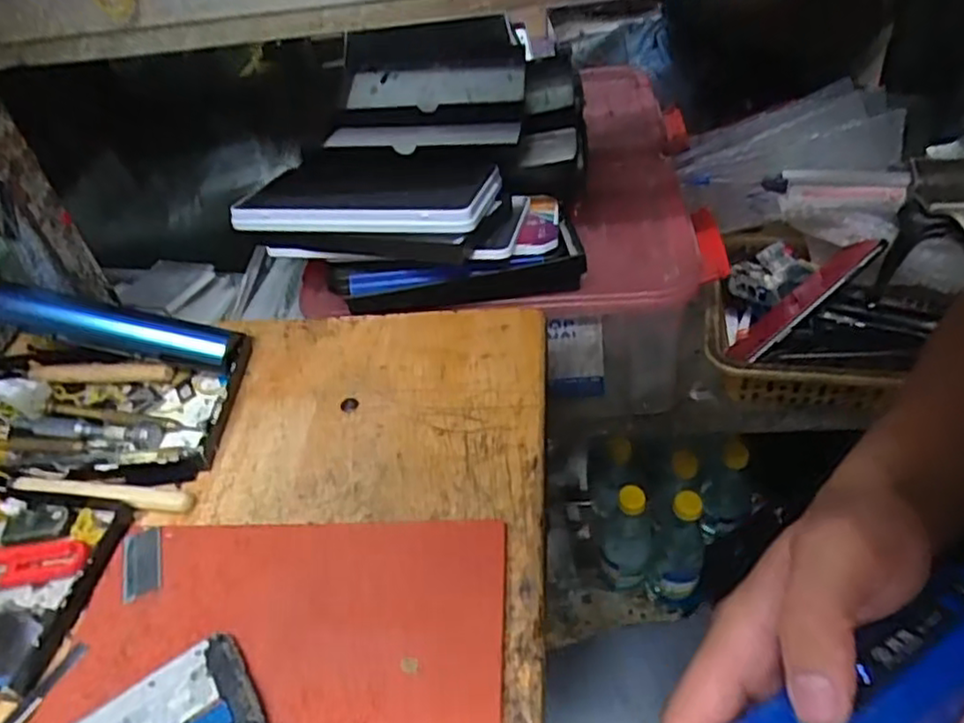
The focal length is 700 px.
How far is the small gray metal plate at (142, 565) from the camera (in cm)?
35.4
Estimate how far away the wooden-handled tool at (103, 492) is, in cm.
38.3
